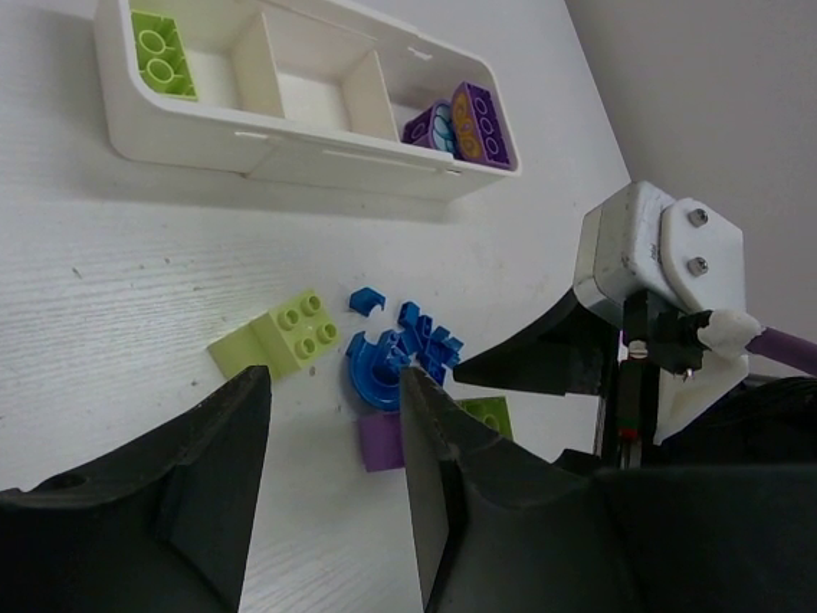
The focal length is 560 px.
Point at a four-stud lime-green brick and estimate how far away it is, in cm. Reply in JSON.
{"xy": [295, 333], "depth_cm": 27.2}
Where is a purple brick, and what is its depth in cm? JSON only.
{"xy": [478, 127], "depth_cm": 39.5}
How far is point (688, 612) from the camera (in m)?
0.03
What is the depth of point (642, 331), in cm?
16.6
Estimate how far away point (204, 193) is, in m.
0.30
